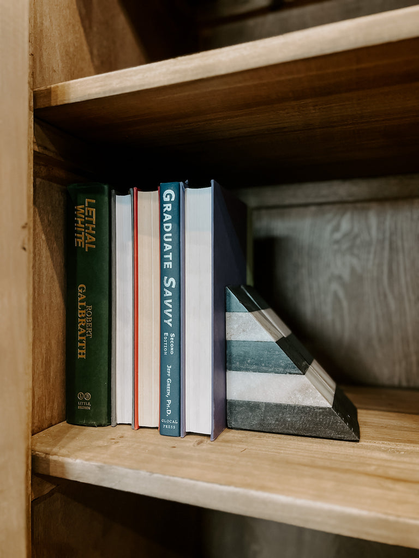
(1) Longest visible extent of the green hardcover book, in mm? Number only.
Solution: 233
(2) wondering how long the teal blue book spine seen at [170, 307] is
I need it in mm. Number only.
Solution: 233
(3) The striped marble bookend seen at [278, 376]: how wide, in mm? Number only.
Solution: 98
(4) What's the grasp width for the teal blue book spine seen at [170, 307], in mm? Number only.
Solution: 19
